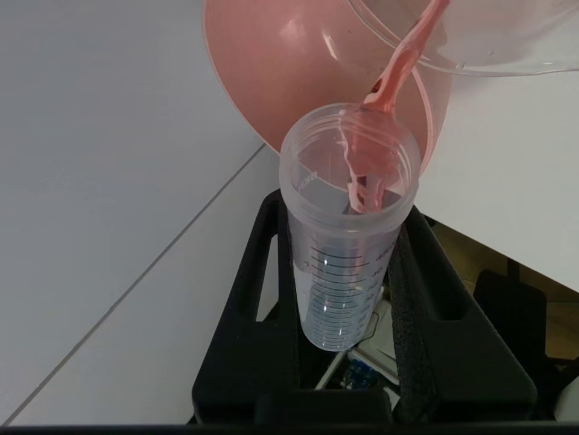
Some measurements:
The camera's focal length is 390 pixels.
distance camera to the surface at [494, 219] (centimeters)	31.0
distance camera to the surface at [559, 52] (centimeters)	9.3
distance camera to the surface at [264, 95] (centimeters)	27.3
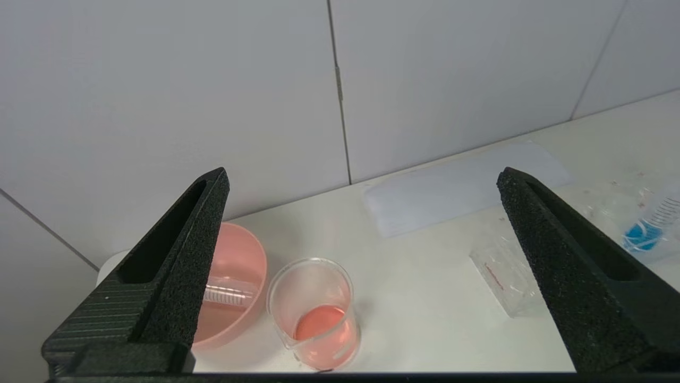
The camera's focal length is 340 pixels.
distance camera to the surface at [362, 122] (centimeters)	46.9
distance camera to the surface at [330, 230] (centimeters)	49.0
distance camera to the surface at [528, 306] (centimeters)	38.7
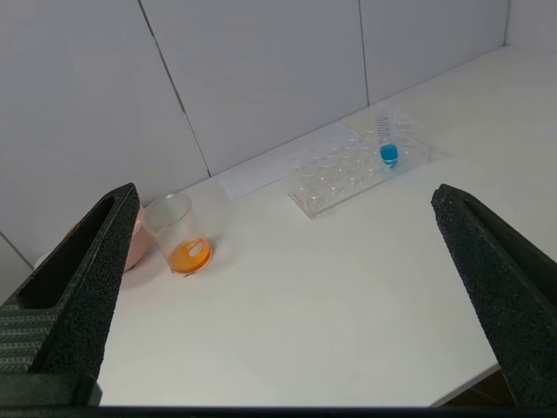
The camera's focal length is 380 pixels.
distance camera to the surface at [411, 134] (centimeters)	72.2
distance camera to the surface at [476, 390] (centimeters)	39.2
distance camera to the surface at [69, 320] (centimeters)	7.4
